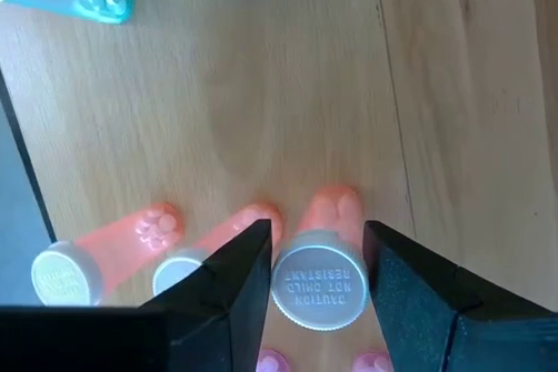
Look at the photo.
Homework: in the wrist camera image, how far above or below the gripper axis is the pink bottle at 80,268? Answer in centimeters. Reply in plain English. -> Around 2.0 centimetres down, I think.
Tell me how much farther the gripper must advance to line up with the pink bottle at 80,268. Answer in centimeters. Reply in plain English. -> 1.2 centimetres forward.
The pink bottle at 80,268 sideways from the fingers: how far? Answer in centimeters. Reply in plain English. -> 8.6 centimetres to the left, approximately.
